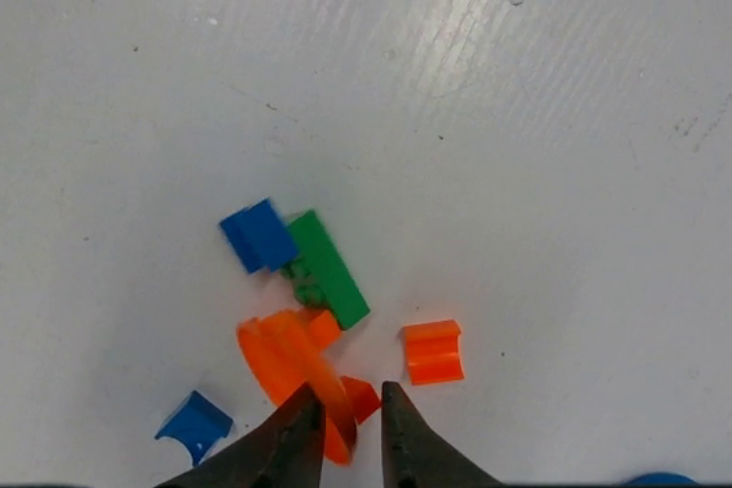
In the camera image, the small orange brick at 432,351 is absent from which side of the blue brick at 258,234: left or right?
Left
With zero at the image's left edge, would a horizontal ruler reading at the small orange brick at 432,351 exceed one at the blue brick at 258,234?
Yes
